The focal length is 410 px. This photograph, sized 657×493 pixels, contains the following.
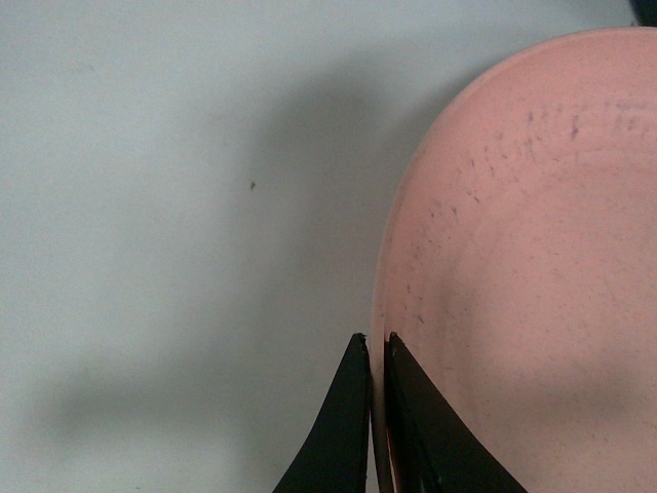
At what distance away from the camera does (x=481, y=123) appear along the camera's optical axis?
0.133 meters

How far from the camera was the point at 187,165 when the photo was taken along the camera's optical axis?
0.453 feet

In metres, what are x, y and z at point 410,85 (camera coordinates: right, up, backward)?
(0.031, 0.063, -0.155)

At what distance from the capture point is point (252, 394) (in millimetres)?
120

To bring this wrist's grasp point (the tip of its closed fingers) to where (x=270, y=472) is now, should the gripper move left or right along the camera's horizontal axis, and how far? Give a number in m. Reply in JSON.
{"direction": "left", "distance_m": 0.025}

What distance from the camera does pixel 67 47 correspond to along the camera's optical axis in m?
0.145

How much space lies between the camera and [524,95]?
13.5 centimetres

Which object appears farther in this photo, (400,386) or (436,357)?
(436,357)

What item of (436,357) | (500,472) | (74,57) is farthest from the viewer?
(74,57)

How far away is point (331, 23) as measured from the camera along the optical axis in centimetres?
16.0

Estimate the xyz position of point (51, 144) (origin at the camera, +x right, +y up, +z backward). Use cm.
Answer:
(-9.2, 3.6, -13.5)

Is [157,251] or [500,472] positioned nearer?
[500,472]

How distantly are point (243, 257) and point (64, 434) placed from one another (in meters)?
0.070

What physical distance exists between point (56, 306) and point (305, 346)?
0.247 feet

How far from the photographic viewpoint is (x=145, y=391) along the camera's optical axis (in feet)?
0.386

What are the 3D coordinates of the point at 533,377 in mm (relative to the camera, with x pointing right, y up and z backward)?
(63, -38, -124)

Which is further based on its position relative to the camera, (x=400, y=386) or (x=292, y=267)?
(x=292, y=267)

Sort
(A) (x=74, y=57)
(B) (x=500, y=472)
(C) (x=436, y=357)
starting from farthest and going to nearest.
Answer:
(A) (x=74, y=57) → (C) (x=436, y=357) → (B) (x=500, y=472)

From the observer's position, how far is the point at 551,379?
0.409 ft

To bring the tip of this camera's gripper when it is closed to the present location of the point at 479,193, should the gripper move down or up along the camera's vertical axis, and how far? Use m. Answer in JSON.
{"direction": "up", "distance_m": 0.041}

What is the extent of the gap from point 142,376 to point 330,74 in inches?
4.79

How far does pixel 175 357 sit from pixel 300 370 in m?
0.037

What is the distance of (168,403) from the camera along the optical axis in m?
0.118

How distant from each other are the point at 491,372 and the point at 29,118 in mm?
171

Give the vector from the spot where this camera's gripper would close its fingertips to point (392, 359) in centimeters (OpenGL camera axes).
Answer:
(0.5, -0.2, 1.4)

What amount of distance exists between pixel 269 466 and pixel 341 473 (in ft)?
0.210

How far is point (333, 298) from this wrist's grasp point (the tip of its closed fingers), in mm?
30
